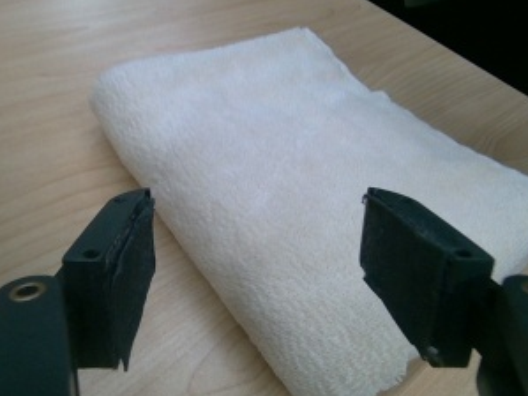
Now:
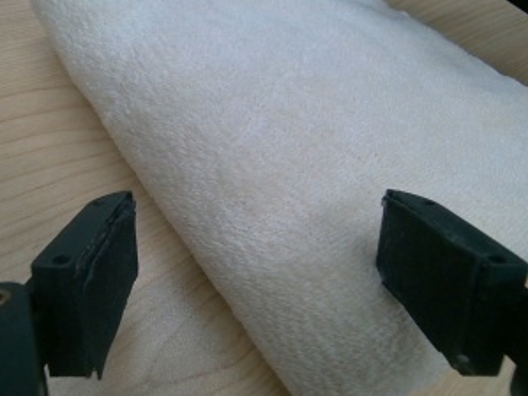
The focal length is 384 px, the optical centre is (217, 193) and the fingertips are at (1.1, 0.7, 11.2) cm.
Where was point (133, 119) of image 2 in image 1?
[172, 195]
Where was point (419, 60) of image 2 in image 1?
[389, 138]
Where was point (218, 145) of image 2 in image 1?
[235, 215]
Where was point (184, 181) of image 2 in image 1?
[211, 241]
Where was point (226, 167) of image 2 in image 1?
[242, 231]
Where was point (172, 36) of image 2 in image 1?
[198, 132]
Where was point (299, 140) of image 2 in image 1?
[294, 209]
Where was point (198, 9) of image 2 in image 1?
[217, 107]
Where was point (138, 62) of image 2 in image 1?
[175, 153]
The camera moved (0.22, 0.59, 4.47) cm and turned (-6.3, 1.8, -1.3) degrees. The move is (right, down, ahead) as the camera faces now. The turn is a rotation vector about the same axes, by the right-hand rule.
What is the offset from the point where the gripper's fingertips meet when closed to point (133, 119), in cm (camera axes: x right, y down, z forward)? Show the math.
Match in image 1: (172, 195)
Lens distortion: small
Corrected for the turn = (172, 195) rotated by (6.3, -1.8, 1.3) degrees = (160, 151)
Disparity in y = 151 - 119 = 32 px
Pixels from centre = 151 - 193 = -42 px
Depth = (focal length * move down - pixels from centre * move ahead) / disparity = (384 * 0.59 - (-42) * 4.47) / 32 = (226.56 - (-187.74)) / 32 = 414.3 / 32 = 12.9 cm
Right of the camera = (x - centre x) * depth / focal length = (133 - 217) * 12.9 / 384 = -2.8 cm
Down from the camera = (y - centre y) * depth / focal length = (119 - 193) * 12.9 / 384 = -2.5 cm
Offset = (right, down, depth) - fingertips = (-2.8, -2.5, 12.9) - (1.1, 0.7, 11.2) = (-3.9, -3.2, 1.7) cm
Between the fingers? no
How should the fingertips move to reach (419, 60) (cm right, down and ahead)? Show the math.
Match in image 1: (389, 138)
Lens distortion: small
Corrected for the turn = (389, 138) rotated by (6.3, -1.8, 1.3) degrees = (380, 99)
Disparity in x = 380 - 419 = -39 px
Pixels from centre = 380 - 217 = 163 px
Depth = (focal length * move right - pixels from centre * move ahead) / disparity = (384 * 0.22 - 163 * 4.47) / (-39) = (84.48 - 728.61) / (-39) = -644.13 / (-39) = 16.5 cm
Right of the camera = (x - centre x) * depth / focal length = (419 - 217) * 16.5 / 384 = 8.7 cm
Down from the camera = (y - centre y) * depth / focal length = (60 - 193) * 16.5 / 384 = -5.7 cm
Offset = (right, down, depth) - fingertips = (8.7, -5.7, 16.5) - (1.1, 0.7, 11.2) = (7.6, -6.4, 5.3) cm
Between the fingers? no
